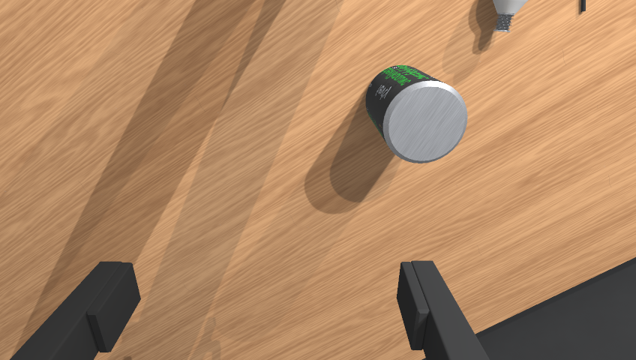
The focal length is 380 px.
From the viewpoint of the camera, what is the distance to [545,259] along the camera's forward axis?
529mm

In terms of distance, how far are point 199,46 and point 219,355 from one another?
0.442 meters

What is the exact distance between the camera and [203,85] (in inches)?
16.40

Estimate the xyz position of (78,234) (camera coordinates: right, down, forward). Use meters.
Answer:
(-0.304, 0.069, 0.485)

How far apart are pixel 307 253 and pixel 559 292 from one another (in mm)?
372

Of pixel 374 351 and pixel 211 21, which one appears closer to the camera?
pixel 211 21

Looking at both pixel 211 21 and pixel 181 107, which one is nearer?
pixel 211 21

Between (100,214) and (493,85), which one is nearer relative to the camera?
(493,85)

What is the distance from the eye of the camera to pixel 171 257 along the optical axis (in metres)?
0.505

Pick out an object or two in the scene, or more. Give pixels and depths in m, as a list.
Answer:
- can (416,113): 0.326 m

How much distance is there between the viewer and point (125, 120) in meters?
0.429

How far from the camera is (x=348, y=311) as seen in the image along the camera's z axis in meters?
0.553

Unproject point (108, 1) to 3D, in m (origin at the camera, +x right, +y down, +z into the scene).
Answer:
(-0.208, -0.178, 0.380)

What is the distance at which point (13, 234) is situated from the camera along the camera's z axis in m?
0.482

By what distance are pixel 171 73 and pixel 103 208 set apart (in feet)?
0.636

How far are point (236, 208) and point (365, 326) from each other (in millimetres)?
265

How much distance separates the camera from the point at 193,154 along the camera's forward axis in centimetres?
44.8

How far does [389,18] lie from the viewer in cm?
39.7
